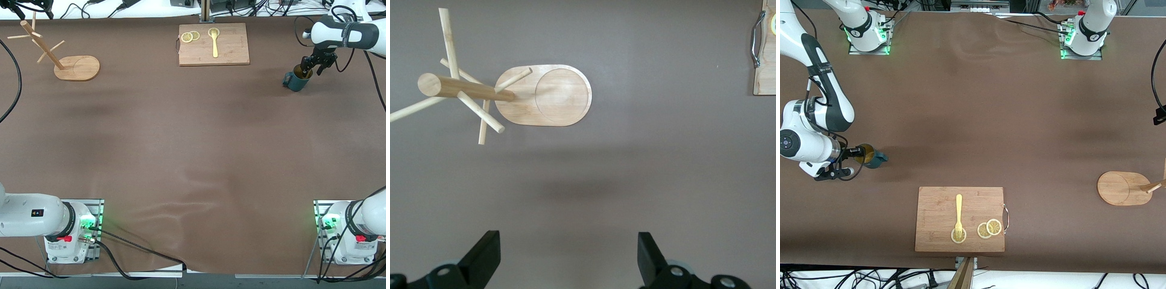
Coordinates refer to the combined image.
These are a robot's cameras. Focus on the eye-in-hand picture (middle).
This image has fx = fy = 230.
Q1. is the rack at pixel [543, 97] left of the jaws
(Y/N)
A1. Y.

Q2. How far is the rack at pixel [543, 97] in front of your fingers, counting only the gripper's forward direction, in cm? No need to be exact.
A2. 38 centimeters.

